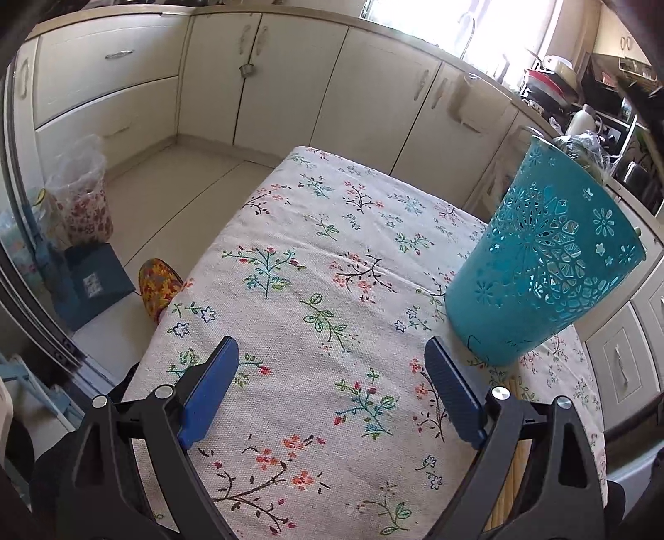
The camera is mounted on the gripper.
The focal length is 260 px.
Q: Say the depth of the surface at (255, 413). (Unit: centimeters)
A: 10.7 cm
Q: For this image, determine the depth of the surface at (225, 125). (Unit: centimeters)
A: 99.1 cm
Q: is the surface at (181, 339) more distant from the lens than the surface at (325, 242)
Write 1 for yes and 0 for no.
A: 0
Q: Tell me the distance from the viewpoint to the surface at (247, 123). (Unit: centimeters)
A: 97.5 cm
Q: Which one is closer up, the surface at (391, 245) or the surface at (259, 155)?
A: the surface at (391, 245)
Q: In three-dimensional space, how far apart are the surface at (255, 413) and the surface at (325, 242), in centimeters?
A: 14.2 cm
